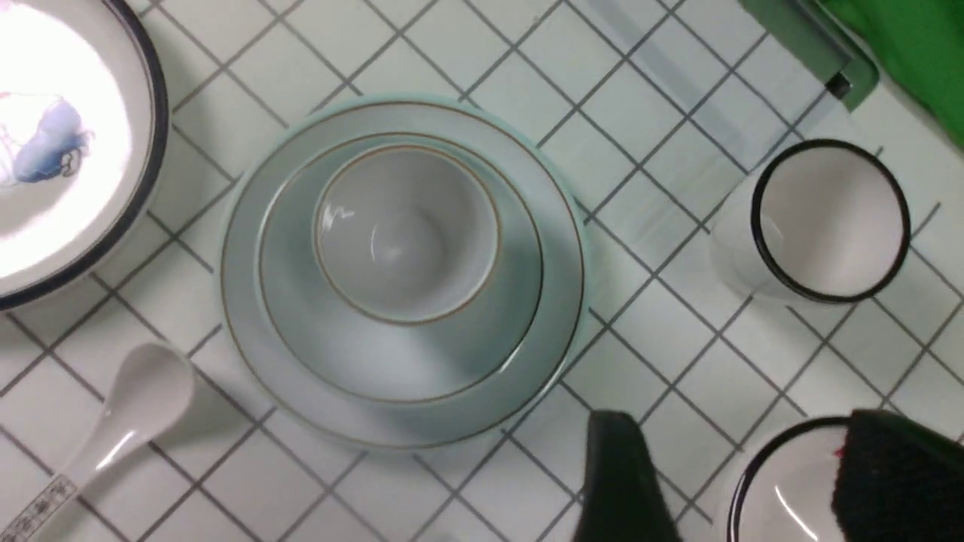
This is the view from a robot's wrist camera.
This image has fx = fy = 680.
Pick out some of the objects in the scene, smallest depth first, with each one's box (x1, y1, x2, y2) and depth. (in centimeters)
white bowl black rim: [726, 416, 850, 542]; 31.3 cm
light blue plate: [260, 134, 542, 404]; 31.7 cm
white ceramic spoon: [0, 343, 195, 542]; 31.8 cm
light blue plate: [218, 96, 586, 449]; 33.6 cm

